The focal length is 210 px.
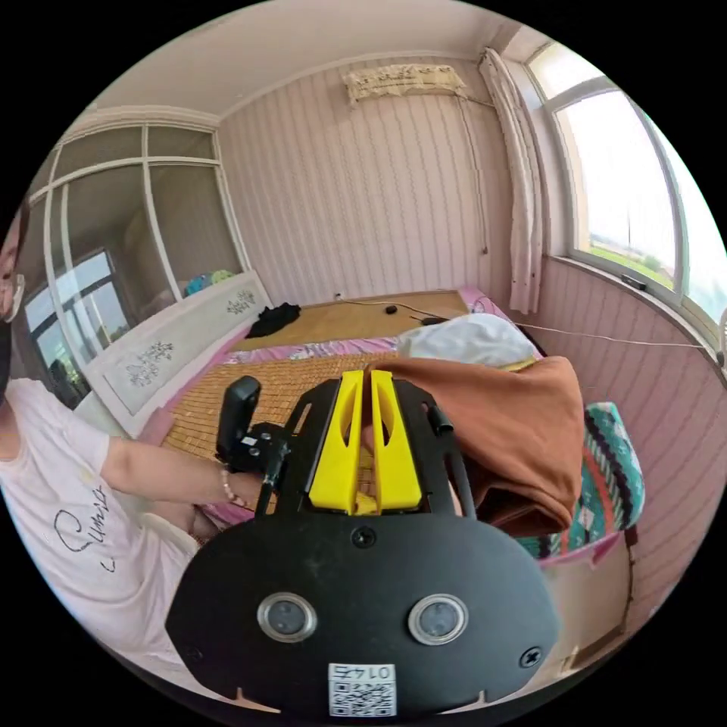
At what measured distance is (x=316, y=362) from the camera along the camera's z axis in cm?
110.5

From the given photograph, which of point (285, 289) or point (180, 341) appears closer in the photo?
point (180, 341)

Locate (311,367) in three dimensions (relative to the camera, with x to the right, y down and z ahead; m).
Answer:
(-0.281, -0.019, 1.078)

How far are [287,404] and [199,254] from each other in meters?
2.342

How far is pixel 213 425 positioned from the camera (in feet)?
2.757

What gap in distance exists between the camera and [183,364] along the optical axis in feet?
3.988

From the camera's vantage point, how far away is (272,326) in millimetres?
1693

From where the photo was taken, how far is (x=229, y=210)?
1539mm

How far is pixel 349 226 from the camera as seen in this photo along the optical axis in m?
1.631

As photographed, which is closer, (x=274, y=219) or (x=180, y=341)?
(x=180, y=341)

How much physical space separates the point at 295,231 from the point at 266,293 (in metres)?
0.744

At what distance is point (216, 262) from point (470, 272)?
2.632m

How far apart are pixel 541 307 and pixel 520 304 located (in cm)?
18.9

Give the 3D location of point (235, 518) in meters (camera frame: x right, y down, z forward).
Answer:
(-0.402, 0.451, 0.488)

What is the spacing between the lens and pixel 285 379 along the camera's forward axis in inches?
40.87

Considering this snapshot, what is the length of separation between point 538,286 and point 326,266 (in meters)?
1.894

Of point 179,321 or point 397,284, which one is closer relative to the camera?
point 179,321

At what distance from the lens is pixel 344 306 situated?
1802 mm

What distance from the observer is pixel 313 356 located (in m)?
1.168

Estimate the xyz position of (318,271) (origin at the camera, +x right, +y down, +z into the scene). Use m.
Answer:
(-0.461, -0.966, 1.907)

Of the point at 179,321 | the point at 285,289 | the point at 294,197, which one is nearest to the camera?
the point at 179,321

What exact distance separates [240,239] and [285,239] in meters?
0.537

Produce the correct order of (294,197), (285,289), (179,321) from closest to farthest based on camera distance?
(179,321) < (294,197) < (285,289)
